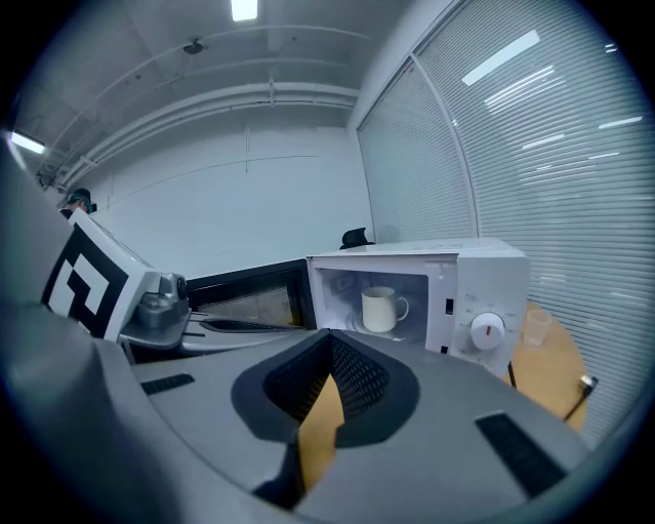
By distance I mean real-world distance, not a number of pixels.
Operator: How far is point (325, 222) located from point (392, 206)? Use a full sentence.
Robot: The Euclidean distance from point (325, 222) to point (392, 206) measures 82 centimeters.
Operator: What's the range from the camera to point (392, 206)? Use a full sentence.
Robot: The image puts point (392, 206) at a depth of 137 centimeters.
Operator: Point (341, 133) — depth? Use a full sentence.
Robot: Point (341, 133) is at a depth of 185 centimeters.
Operator: Which is the closer of the two, point (325, 222) or point (282, 357)? Use a full sentence.
Robot: Of point (325, 222) and point (282, 357), the camera is closer to point (282, 357).
